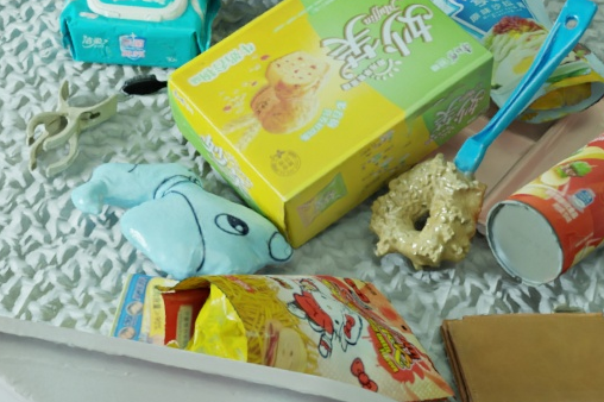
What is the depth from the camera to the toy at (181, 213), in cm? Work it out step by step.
Edges: (94, 168), (258, 270)
Physical span across the view: about 14.3 cm
Apparent span = sqrt((258 - 94)^2 + (270 - 168)^2) = 193 px
Focal length: about 1090 px
Depth = focal length * physical span / apparent span = 1090 * 14.3 / 193 = 80.8 cm
